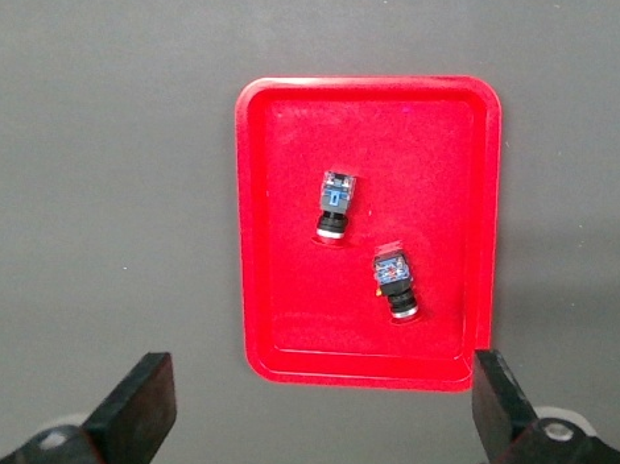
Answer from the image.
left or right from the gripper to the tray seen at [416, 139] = right
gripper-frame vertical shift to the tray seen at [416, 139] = up 8 cm
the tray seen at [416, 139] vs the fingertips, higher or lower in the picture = higher
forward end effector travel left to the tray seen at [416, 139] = 38 cm
